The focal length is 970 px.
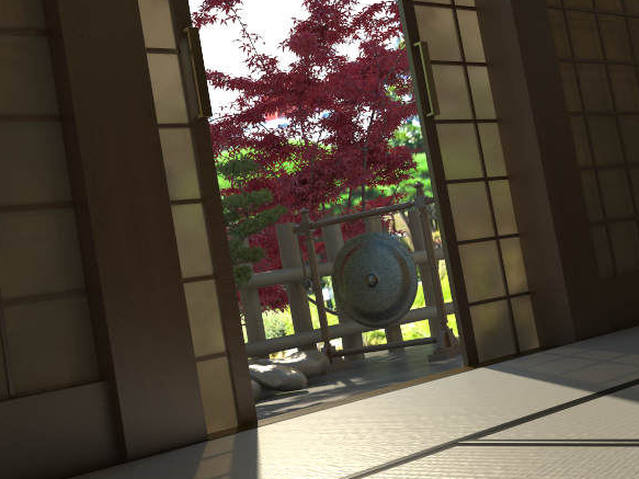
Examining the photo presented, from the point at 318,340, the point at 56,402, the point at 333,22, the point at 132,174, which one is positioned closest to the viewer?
the point at 56,402

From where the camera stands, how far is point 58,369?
2.65 metres

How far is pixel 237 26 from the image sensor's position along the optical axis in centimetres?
1063

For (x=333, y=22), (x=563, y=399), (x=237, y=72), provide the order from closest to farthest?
(x=563, y=399), (x=333, y=22), (x=237, y=72)

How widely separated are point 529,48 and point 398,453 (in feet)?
8.28

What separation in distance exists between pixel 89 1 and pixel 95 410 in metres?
1.15

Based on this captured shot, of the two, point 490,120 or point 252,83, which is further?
point 252,83

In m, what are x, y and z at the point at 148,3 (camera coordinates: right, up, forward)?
(-0.55, 0.76, 3.15)

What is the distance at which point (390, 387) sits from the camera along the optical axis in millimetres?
3472

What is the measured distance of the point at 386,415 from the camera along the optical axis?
262 cm

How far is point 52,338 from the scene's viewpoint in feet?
8.69

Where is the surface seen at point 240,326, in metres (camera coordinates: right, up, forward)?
(-0.26, -0.28, 3.16)

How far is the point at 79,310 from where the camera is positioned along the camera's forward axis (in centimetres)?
271

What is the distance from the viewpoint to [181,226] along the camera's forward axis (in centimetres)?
309

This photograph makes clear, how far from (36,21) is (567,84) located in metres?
2.50

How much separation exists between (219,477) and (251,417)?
1049mm

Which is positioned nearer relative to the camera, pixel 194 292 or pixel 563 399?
pixel 563 399

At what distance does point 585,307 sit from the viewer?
4026 millimetres

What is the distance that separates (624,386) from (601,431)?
60 centimetres

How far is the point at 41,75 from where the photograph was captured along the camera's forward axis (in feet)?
9.02

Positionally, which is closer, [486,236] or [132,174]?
[132,174]

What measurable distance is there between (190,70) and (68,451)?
1.29m

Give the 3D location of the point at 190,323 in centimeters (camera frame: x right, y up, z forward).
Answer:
(-41, -26, 306)
